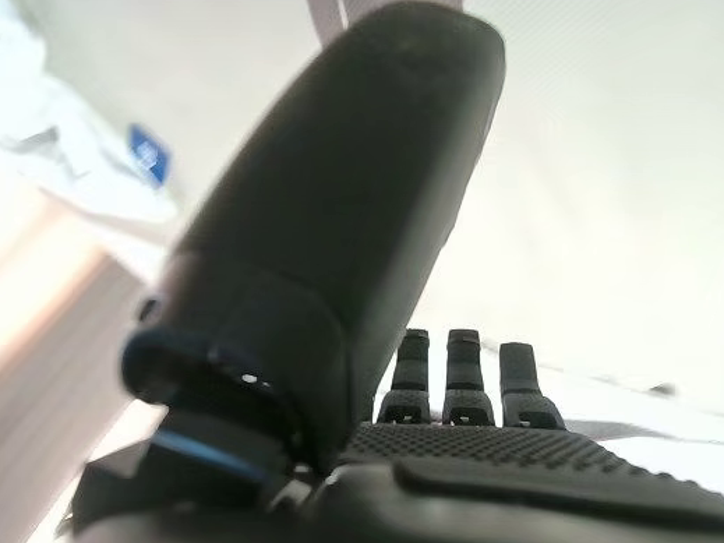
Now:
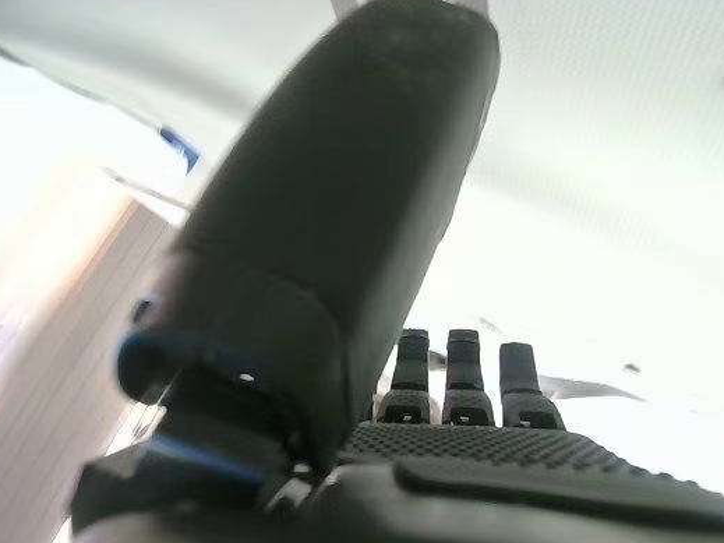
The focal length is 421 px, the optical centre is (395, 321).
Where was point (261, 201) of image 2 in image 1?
on the gripper
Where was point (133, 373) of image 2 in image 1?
on the gripper
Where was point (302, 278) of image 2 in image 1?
on the gripper
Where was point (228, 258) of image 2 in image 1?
on the gripper
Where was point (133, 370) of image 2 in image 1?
on the gripper
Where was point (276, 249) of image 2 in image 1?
on the gripper
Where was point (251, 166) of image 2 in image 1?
on the gripper
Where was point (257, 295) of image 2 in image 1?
on the gripper
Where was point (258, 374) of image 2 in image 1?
on the gripper
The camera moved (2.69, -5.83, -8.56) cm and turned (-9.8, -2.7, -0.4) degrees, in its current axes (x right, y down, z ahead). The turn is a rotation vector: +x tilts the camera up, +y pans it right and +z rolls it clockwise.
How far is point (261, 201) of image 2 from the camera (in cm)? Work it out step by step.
Same point in image 1: it moves with the camera, so can't triangulate
Depth ≈ 5.6 cm
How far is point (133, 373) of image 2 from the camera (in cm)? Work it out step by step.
Same point in image 1: it moves with the camera, so can't triangulate
Depth ≈ 5.2 cm
